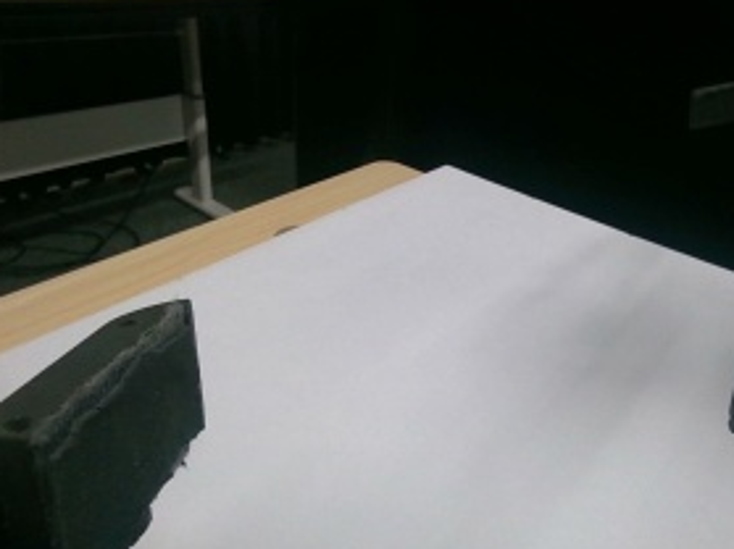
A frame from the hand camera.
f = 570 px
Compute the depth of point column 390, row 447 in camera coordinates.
0.351 m
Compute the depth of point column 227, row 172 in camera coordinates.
2.441 m
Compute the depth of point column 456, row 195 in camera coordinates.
0.675 m
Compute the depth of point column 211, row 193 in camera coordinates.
2.094 m
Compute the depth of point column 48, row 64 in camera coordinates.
1.819 m
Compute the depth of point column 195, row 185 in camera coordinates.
2.071 m
